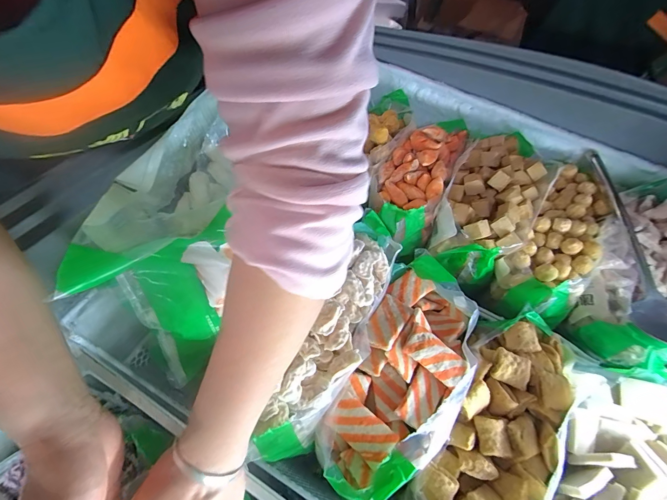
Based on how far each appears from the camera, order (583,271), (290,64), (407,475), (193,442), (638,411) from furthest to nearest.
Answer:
(583,271) > (638,411) > (407,475) > (193,442) > (290,64)

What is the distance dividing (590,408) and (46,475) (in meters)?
0.488

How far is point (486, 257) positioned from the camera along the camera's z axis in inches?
18.25

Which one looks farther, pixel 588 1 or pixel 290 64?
pixel 588 1

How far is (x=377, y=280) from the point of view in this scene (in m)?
0.443

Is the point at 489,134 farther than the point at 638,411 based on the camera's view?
Yes

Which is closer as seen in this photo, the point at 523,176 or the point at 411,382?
the point at 411,382

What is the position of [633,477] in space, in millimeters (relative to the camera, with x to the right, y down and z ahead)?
(288, 219, 325)

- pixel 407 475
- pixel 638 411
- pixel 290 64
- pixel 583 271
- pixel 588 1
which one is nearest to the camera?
pixel 290 64

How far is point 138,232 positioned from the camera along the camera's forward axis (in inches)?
13.15

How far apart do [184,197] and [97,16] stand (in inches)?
10.21

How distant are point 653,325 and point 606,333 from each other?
53mm

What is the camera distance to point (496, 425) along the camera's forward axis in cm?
36.0

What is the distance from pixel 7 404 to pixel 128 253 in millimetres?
123

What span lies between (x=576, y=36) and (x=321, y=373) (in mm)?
655

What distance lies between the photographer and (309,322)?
0.244 meters

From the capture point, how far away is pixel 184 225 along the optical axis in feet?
1.216

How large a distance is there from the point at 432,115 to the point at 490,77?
121mm

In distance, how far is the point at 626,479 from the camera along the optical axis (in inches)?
12.82

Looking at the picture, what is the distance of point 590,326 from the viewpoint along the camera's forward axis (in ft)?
1.480

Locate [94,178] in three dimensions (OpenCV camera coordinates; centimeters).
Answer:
(-24.4, -7.3, 34.4)

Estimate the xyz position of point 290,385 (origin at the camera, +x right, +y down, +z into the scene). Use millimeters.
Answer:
(-44, 141, 349)

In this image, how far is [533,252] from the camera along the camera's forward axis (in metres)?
0.472
